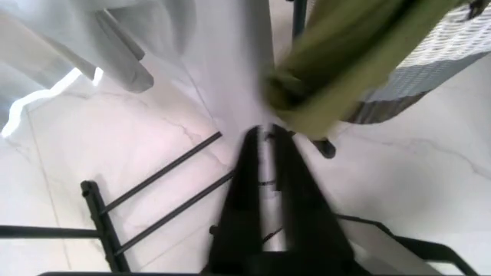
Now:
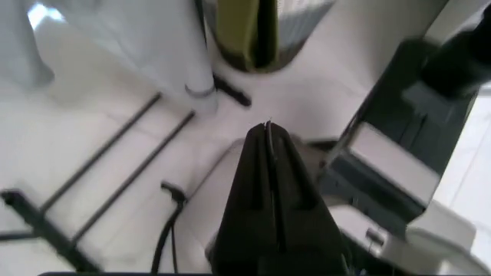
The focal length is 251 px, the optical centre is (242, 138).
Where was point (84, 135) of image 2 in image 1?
[159, 146]
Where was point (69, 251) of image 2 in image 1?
[115, 257]
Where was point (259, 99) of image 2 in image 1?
[345, 151]
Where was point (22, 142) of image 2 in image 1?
[110, 140]
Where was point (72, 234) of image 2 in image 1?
[123, 242]
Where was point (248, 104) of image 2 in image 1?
[332, 155]
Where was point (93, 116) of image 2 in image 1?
[171, 130]
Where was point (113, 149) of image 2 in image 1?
[180, 167]
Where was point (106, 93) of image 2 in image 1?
[188, 110]
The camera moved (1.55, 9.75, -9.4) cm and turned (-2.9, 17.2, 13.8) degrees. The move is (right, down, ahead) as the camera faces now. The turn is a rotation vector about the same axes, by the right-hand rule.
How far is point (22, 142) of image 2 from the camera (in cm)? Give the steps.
In image 1: (110, 140)
Lens distortion: small
Corrected for the turn = (110, 140) rotated by (2.9, -17.2, -13.8) degrees = (-3, 176)
Shift in y = 176 - 142 = 34 px
Pixels from centre = 176 - 138 = 38 px
Depth = (focal length · move down - pixels from centre · move ahead) / shift = (251 · 9.75 - 38 · (-9.4)) / 34 = (2447.25 - (-357.2)) / 34 = 2804.45 / 34 = 82.5 cm
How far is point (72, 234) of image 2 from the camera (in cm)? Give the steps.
In image 1: (123, 242)
Lens distortion: small
Corrected for the turn = (123, 242) rotated by (2.9, -17.2, -13.8) degrees = (53, 286)
Shift in y = 286 - 234 = 52 px
Pixels from centre = 286 - 138 = 148 px
Depth = (focal length · move down - pixels from centre · move ahead) / shift = (251 · 9.75 - 148 · (-9.4)) / 52 = (2447.25 - (-1391.2)) / 52 = 3838.45 / 52 = 73.8 cm
